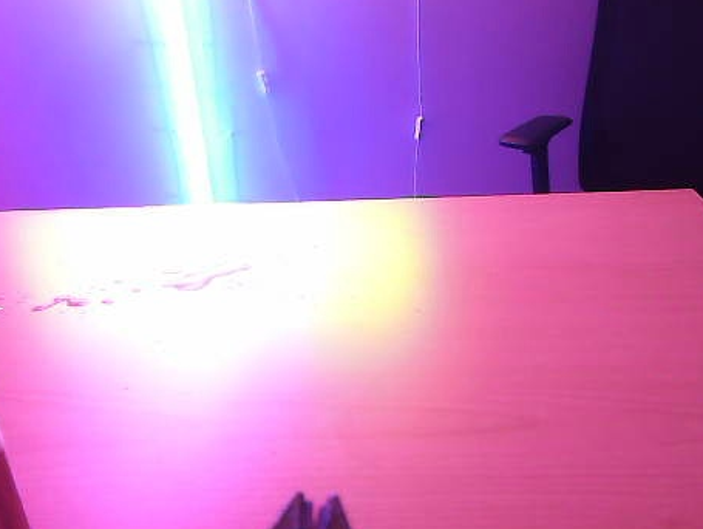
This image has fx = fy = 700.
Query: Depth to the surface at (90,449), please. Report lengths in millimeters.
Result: 400 mm
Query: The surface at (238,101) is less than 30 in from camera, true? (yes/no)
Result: no
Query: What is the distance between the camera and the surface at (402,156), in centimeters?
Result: 189.4 cm
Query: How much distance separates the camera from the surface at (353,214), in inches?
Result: 27.8 in
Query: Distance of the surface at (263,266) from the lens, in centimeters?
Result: 60.7 cm
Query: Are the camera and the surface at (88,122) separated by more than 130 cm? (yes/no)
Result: yes
